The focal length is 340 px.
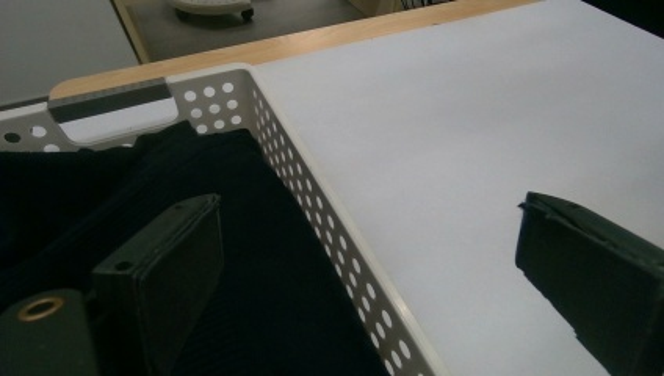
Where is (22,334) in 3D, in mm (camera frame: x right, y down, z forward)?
(-47, 22, 52)

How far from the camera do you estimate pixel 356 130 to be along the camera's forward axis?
1.142ft

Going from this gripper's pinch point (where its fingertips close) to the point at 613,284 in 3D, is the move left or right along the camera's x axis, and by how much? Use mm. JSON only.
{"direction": "right", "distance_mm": 44}

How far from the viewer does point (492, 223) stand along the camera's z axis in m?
0.28

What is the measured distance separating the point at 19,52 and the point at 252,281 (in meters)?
1.39

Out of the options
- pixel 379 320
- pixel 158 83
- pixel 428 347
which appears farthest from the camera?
pixel 158 83

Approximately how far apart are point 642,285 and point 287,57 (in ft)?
1.55

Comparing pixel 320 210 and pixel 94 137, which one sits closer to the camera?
pixel 320 210

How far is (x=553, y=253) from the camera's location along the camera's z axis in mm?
78

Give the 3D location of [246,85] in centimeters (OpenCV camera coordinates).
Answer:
(-7.0, -8.4, 27.7)

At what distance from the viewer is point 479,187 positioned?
30.3 centimetres

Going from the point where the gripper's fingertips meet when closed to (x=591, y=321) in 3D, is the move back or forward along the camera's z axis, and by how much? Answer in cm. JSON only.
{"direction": "back", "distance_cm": 4.3}

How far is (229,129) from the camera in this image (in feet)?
0.97

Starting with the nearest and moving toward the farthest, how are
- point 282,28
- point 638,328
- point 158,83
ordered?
point 638,328 → point 158,83 → point 282,28

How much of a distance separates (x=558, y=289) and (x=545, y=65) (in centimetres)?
46.3

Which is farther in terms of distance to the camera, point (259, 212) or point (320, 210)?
point (259, 212)

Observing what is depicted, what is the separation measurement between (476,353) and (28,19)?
1460 mm

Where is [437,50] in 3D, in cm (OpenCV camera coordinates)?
(14.1, -18.4, 45.3)

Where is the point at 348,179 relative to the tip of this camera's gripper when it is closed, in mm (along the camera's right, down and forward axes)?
(5, -15, 192)

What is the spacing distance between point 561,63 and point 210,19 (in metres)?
1.75

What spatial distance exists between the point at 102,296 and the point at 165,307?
0.01 metres

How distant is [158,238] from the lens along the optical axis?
0.07m

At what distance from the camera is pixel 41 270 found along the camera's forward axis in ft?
0.62

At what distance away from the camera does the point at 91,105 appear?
0.24 meters

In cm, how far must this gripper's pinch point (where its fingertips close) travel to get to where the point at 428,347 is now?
6.9

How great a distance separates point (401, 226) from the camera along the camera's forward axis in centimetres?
27.6
